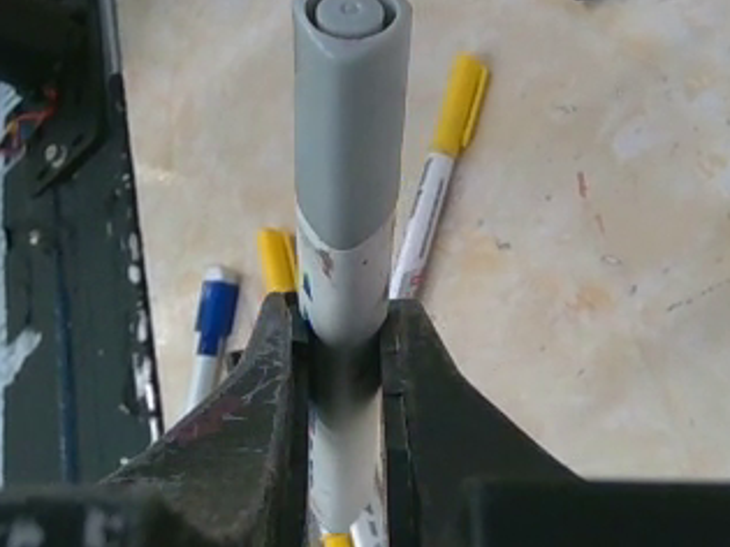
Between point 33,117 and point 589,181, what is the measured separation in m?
0.398

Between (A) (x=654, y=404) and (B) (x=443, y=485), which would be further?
(A) (x=654, y=404)

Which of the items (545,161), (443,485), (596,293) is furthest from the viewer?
(545,161)

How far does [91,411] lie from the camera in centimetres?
46.0

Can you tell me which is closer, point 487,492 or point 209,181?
point 487,492

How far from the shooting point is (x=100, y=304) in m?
0.482

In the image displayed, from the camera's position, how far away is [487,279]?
0.325 metres

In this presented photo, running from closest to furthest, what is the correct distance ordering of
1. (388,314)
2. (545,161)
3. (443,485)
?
(443,485), (388,314), (545,161)

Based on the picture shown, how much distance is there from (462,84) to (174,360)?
189mm

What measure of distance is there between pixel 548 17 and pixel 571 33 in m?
0.014

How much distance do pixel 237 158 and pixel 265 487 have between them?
1.240 feet

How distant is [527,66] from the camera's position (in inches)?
13.30

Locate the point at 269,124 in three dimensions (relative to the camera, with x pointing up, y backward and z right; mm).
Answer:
(72, -433, -45)

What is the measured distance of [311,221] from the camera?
0.358 ft

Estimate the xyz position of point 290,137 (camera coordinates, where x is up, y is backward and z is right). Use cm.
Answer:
(6.3, -41.9, -3.4)

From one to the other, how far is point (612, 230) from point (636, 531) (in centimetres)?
27.3

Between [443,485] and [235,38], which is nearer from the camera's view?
[443,485]

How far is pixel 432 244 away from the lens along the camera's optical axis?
1.124 feet

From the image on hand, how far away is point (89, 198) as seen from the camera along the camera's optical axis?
521 mm

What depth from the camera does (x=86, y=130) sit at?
532mm

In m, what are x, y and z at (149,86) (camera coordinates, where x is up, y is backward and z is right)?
(0.107, -0.517, -0.124)

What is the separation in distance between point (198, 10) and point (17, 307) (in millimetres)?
200

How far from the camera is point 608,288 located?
0.292 metres
